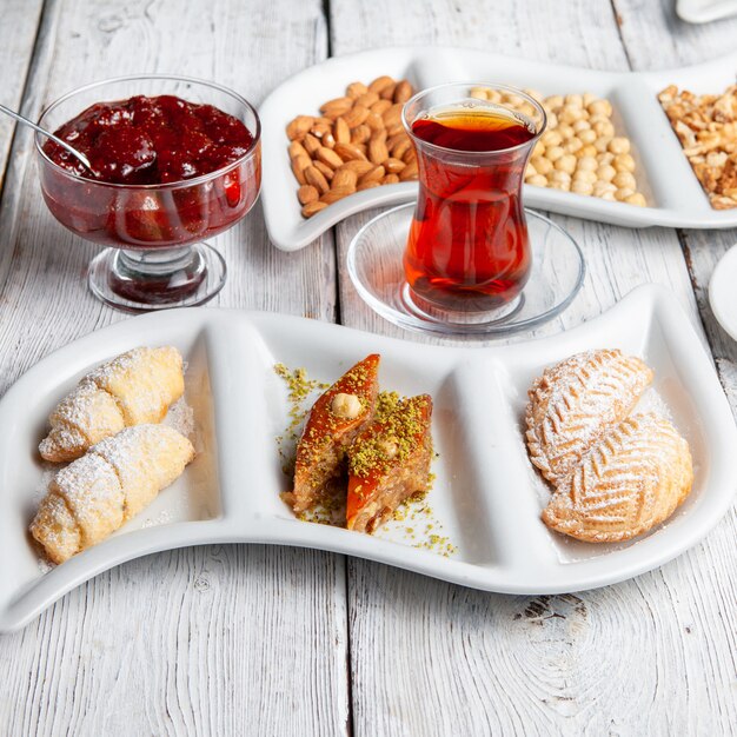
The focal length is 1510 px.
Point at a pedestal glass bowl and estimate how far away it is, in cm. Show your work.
Location: (153, 210)
Endpoints: (144, 75), (160, 306)
Apparent size = sqrt((160 - 144)^2 + (306 - 75)^2) = 232 px
Real size ≈ 11.2 cm
Distance from the camera = focal length * real size / apparent size = 1510 * 11.2 / 232 = 72.9 cm
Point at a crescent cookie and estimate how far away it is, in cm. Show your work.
Location: (624, 483)
Endpoints: (557, 531), (683, 439)
Apparent size = sqrt((683 - 557)^2 + (531 - 439)^2) = 156 px
Real size ≈ 6.5 cm
Distance from the camera = focal length * real size / apparent size = 1510 * 6.5 / 156 = 62.9 cm
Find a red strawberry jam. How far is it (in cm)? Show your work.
Location: (152, 161)
Endpoints: (41, 180), (258, 164)
Apparent size = sqrt((258 - 41)^2 + (180 - 164)^2) = 218 px
Real size ≈ 10.3 cm
Distance from the camera = focal length * real size / apparent size = 1510 * 10.3 / 218 = 71.3 cm
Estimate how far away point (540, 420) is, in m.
0.67
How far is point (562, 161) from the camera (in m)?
0.85
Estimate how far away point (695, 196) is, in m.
0.82
